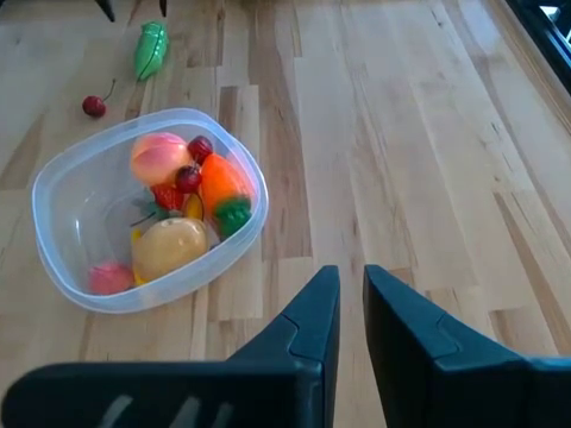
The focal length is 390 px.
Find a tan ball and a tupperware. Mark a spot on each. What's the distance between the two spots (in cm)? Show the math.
Tan ball: pixel (173, 244), depth ≈ 28.6 cm
Tupperware: pixel (88, 190), depth ≈ 34.5 cm
Difference across the image ≈ 10.8 cm
Depth difference = 34.5 - 28.6 = 5.9 cm
Straight-line distance = sqrt(difference across the image^2 + depth difference^2) = sqrt(10.8^2 + 5.9^2) = 12.3 cm
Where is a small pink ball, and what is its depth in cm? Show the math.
Pixel: (159, 149)
Edge pixels: (131, 163), (188, 153)
Size in the image = sqrt((188 - 131)^2 + (163 - 153)^2) = 58 px
Real size ≈ 4.9 cm
Depth = focal length * real size / size in the image = 390 * 4.9 / 58 = 32.9 cm
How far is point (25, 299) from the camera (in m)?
0.307
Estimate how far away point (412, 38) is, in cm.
51.6
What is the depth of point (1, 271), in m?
0.320
